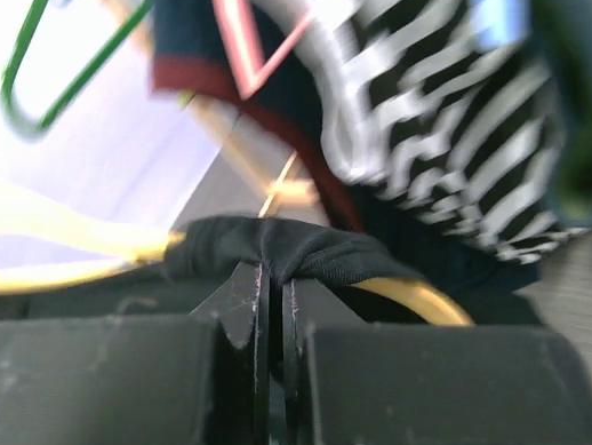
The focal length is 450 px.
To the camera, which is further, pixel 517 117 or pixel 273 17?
pixel 517 117

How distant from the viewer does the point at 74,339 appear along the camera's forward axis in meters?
0.034

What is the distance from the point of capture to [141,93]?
3.061 feet

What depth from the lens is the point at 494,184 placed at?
0.430 m

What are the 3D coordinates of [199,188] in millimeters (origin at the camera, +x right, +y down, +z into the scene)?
(-211, -75, 972)

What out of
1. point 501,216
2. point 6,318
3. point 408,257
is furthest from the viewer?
point 408,257

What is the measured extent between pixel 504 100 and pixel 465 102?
0.126 feet

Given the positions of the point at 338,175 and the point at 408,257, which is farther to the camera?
the point at 408,257

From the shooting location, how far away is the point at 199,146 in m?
1.056

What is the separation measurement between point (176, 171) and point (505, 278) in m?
0.746

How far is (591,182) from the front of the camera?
0.330m

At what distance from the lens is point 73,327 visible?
0.113 feet

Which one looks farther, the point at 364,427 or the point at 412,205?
the point at 412,205

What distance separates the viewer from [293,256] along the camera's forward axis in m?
0.118

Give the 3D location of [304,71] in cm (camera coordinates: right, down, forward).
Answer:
(0.5, -9.4, 27.6)

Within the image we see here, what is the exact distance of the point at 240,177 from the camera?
91.3cm

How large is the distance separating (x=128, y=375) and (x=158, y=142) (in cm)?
100.1

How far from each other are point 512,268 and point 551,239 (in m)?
0.051

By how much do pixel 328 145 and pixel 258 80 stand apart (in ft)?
0.297

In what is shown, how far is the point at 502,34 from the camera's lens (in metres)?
0.163

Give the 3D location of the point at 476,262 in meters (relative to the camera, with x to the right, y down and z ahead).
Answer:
(0.196, 0.043, 0.492)

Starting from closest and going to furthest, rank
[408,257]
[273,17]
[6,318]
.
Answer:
1. [273,17]
2. [6,318]
3. [408,257]

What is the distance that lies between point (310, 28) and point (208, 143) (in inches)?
34.19
